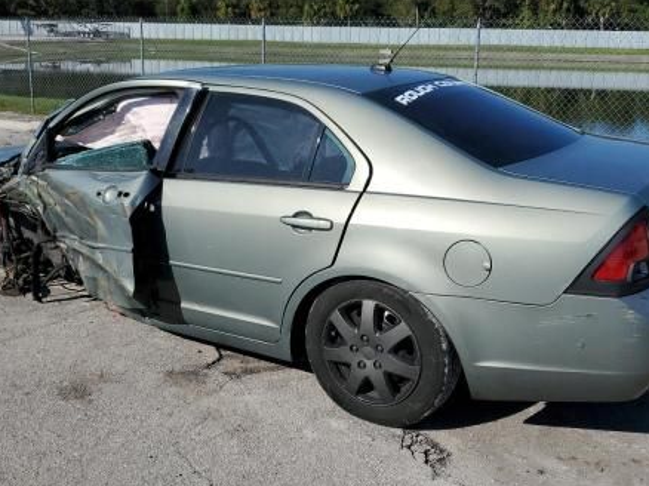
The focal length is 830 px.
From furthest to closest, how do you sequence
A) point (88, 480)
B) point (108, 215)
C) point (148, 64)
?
point (148, 64) → point (108, 215) → point (88, 480)

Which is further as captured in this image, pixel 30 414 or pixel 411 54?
pixel 411 54

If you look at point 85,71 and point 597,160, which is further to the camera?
point 85,71

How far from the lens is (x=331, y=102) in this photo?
3875 mm

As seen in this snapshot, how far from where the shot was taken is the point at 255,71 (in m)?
4.41

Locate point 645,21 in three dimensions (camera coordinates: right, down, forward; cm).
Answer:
(756, -523, 1960)

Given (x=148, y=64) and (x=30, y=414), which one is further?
(x=148, y=64)

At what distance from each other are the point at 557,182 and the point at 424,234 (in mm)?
583

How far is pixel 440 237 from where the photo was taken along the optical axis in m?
3.42

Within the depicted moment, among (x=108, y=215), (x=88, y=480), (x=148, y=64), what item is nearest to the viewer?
(x=88, y=480)

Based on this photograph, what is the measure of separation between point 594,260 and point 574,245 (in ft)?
0.31

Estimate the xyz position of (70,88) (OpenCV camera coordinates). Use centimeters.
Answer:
(-662, -404, 2128)

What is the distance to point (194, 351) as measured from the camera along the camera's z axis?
15.4ft

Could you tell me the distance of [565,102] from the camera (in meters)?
16.8

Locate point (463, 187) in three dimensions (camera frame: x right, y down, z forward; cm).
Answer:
(58, -23, 347)

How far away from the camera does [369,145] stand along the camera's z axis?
12.2 feet

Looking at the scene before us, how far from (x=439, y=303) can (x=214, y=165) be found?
143 centimetres

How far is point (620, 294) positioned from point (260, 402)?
5.90ft

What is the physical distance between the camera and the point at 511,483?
11.1 ft

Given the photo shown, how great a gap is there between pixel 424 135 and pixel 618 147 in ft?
3.78

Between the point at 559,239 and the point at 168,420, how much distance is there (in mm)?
1972

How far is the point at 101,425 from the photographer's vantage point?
383 cm

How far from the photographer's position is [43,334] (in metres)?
4.93
